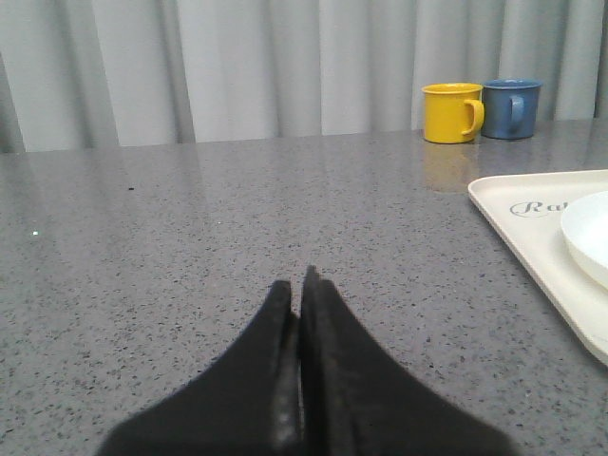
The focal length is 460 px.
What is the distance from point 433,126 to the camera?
62.0 cm

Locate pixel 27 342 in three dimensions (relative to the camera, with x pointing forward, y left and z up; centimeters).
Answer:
(27.4, 16.2, -7.9)

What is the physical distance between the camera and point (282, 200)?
0.46m

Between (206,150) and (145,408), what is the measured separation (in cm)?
50.5

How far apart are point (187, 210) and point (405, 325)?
266mm

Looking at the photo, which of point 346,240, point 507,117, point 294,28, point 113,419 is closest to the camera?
point 113,419

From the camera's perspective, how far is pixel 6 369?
253 mm

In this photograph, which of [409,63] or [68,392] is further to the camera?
[409,63]

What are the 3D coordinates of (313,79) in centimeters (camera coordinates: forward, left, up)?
(69.3, -1.4, 19.0)

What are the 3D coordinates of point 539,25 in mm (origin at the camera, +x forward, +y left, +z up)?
(651, -325, 252)

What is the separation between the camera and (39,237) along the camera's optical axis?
421 mm

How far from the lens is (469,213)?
39.9cm

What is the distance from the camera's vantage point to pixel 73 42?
0.69m

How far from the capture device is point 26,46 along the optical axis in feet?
2.19

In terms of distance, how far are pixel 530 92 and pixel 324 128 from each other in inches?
11.14

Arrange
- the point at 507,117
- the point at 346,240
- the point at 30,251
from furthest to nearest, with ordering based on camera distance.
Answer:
the point at 507,117 → the point at 30,251 → the point at 346,240

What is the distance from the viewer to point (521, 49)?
0.66 metres

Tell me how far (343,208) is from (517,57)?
407mm

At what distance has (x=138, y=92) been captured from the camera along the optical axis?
0.70 metres

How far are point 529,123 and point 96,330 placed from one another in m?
0.56

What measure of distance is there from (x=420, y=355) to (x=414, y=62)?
0.53 metres

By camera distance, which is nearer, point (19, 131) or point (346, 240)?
point (346, 240)

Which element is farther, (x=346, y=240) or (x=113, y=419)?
(x=346, y=240)
